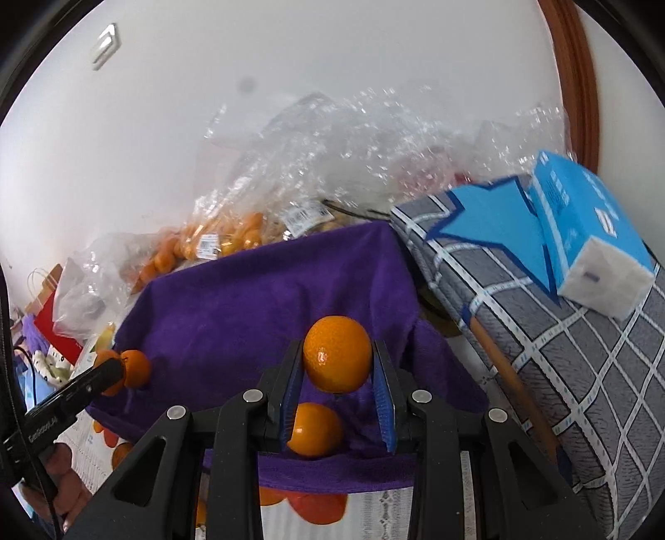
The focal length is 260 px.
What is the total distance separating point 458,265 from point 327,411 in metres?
0.12

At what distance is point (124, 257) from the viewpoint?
306 mm

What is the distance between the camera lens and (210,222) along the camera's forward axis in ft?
1.20

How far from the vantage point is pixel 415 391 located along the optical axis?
8.2cm

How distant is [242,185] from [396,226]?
0.851 ft

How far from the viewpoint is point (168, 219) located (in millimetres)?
430

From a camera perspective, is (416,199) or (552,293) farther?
(416,199)

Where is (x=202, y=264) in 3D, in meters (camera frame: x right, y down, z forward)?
(-0.164, -0.022, 0.278)

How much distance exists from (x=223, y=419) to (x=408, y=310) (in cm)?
12.0

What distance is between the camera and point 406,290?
16.5cm

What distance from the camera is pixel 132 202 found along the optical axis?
0.41 meters

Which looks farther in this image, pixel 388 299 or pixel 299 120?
pixel 299 120

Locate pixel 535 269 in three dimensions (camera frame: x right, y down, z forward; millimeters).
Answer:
(146, -10, 148)

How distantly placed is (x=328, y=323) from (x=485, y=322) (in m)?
0.09

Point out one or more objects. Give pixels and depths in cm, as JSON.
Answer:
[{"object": "smaller orange", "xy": [338, 354], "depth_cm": 10.3}]

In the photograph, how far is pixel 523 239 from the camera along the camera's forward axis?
16.9cm

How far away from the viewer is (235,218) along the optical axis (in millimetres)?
339

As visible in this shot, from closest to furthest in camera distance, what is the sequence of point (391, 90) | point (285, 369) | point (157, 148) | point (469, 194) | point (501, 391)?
point (285, 369) → point (501, 391) → point (469, 194) → point (391, 90) → point (157, 148)
